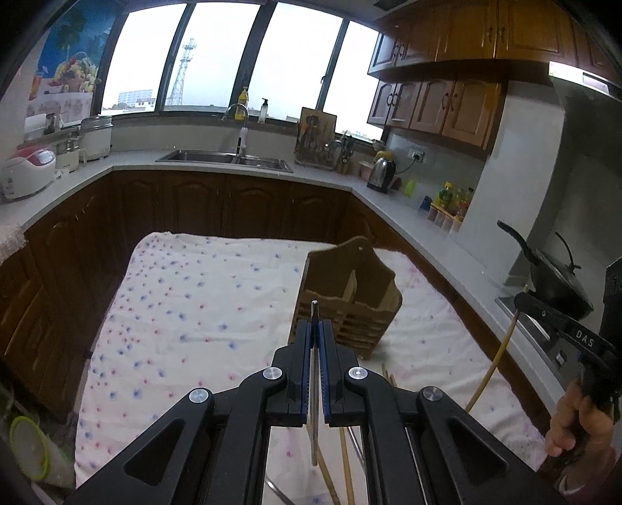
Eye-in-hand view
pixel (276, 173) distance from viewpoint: 1.16m.
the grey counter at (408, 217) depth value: 1.17m.
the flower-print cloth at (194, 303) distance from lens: 0.43m.
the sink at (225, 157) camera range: 1.41m.
